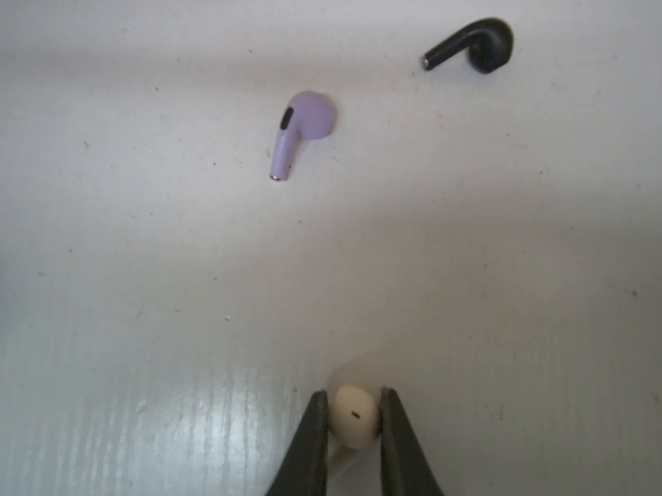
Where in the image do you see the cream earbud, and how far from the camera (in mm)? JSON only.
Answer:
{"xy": [352, 413], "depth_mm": 87}

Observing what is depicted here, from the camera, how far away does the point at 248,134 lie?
0.376 ft

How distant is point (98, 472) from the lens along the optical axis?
10.4 centimetres

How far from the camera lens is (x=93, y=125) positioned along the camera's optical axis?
0.121 meters

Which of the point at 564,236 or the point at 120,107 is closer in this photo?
the point at 564,236

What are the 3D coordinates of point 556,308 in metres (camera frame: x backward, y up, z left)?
(-0.097, -0.020, -0.080)

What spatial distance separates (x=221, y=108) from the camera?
117mm

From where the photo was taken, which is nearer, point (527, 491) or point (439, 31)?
point (527, 491)

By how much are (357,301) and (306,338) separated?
0.072 ft

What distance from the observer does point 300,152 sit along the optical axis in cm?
11.2

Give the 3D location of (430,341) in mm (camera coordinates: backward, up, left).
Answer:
(-100, -31, -35)

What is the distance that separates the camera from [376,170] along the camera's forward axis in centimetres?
10.9

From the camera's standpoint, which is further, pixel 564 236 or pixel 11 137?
pixel 11 137

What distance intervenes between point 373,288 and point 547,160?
8.1 cm

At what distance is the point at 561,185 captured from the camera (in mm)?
102

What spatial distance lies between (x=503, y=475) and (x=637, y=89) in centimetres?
14.5

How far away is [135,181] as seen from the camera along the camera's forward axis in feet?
0.380

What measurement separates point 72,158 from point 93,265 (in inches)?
1.60
